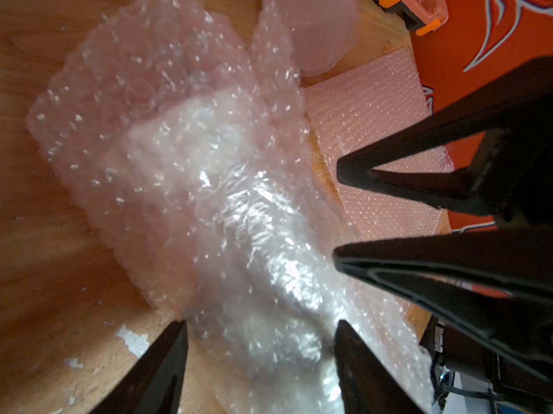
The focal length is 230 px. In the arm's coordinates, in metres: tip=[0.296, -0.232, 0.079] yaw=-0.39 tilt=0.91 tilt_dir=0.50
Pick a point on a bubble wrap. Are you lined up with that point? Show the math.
Bubble wrap: at (369, 102)
Spot straight below the gripper: (195, 304)
Offset right in the image ≈ 0.244 m
Offset up in the image ≈ 0.222 m
Image right, in the arm's axes = (cos(yaw), sin(yaw)) = (cos(-0.39), sin(-0.39)) = (0.925, -0.380)
Image up, in the arm's axes = (-sin(yaw), cos(yaw)) = (0.380, 0.925)
Move = offset right * image right + offset up * image up = 0.244 * (0.925, -0.380) + 0.222 * (0.380, 0.925) = (0.310, 0.113) m
Goal = tip + move = (0.296, -0.232) + (0.310, 0.113) = (0.606, -0.119) m
Distance to move = sqrt(0.310^2 + 0.113^2) = 0.330 m
Lined up (within 0.02 m)? 0.330 >= 0.02, so no
